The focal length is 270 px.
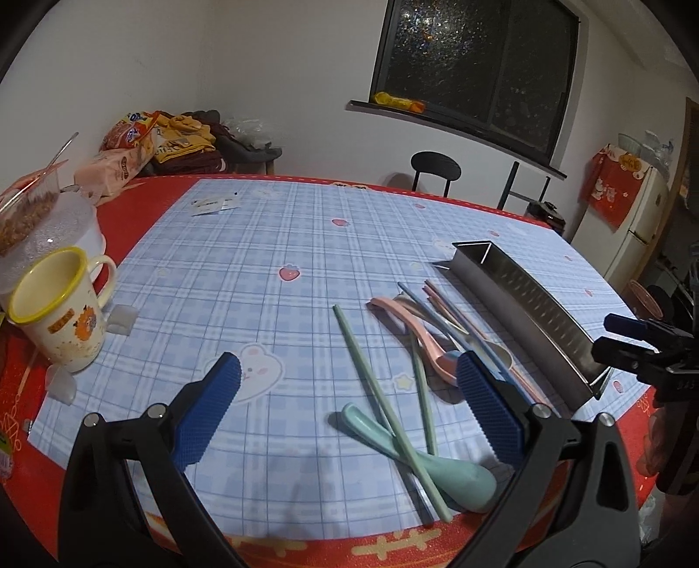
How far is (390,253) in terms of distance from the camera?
38.2 centimetres

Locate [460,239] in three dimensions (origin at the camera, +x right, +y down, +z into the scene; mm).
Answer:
(208, -78, 470)

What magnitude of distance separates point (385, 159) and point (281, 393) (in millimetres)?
1302

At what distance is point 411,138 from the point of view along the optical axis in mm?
1203

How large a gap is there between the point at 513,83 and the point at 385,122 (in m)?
0.958

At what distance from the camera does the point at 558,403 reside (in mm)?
208

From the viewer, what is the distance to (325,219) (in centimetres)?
43.4

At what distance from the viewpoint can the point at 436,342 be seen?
26.1 cm

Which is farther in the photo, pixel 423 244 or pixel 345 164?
pixel 345 164

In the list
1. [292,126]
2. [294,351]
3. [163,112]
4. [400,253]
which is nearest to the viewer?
[294,351]

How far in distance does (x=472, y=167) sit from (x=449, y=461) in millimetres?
1537

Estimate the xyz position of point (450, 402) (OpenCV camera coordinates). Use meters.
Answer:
(0.088, 0.106, 0.207)

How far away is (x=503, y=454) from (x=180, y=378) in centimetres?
22.3

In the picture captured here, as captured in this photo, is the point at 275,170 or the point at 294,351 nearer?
the point at 294,351

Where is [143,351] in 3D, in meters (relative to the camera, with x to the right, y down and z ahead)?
(-0.188, 0.065, 0.186)

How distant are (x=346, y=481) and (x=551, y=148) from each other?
2182 mm

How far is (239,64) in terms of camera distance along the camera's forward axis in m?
0.861

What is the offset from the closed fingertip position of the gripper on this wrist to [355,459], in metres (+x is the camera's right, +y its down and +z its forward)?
(0.005, 0.092, 0.029)

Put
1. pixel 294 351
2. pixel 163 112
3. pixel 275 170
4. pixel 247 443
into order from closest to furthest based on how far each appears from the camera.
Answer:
pixel 247 443 → pixel 294 351 → pixel 163 112 → pixel 275 170

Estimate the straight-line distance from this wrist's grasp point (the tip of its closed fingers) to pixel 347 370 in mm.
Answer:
100

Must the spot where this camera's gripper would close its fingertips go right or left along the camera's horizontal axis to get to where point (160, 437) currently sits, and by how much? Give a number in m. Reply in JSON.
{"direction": "left", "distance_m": 0.050}

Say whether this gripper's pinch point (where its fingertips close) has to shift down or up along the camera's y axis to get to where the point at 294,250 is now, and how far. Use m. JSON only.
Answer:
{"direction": "up", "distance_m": 0.075}

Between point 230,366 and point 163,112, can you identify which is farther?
point 163,112

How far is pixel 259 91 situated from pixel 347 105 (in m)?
0.422

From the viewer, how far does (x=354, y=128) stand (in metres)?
1.148

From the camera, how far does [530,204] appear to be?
128.6cm

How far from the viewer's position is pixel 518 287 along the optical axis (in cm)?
34.8
